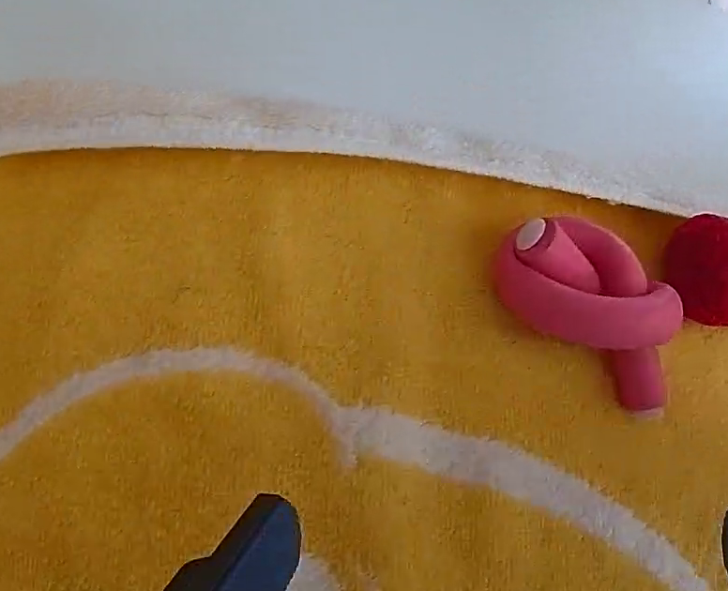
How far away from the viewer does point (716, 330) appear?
0.19 m

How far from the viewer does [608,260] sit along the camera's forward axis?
169mm

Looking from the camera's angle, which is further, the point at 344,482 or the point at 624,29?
the point at 624,29

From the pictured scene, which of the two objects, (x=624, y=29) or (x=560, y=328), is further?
(x=624, y=29)

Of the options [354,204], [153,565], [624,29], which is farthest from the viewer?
[624,29]

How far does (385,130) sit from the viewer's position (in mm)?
182

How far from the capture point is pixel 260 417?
151 mm

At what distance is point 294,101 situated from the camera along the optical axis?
0.18 meters

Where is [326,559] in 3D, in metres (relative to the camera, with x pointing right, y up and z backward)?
(-0.013, -0.068, -0.140)

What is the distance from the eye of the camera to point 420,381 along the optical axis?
16.3 centimetres

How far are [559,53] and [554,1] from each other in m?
0.04

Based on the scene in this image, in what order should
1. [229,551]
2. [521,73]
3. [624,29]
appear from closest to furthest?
1. [229,551]
2. [521,73]
3. [624,29]

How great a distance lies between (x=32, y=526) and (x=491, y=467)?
132 mm

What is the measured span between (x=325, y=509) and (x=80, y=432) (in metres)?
0.07

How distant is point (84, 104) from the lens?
0.554 feet

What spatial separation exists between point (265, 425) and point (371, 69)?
134 mm

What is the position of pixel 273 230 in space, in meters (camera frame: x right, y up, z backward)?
(-0.027, 0.019, -0.171)

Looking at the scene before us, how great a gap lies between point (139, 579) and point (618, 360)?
157 millimetres

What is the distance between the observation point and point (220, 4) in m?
0.21

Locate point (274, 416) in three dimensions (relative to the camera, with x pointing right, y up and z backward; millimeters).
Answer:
(-25, -32, -152)

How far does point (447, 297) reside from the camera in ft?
0.57

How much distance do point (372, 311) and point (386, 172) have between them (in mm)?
48
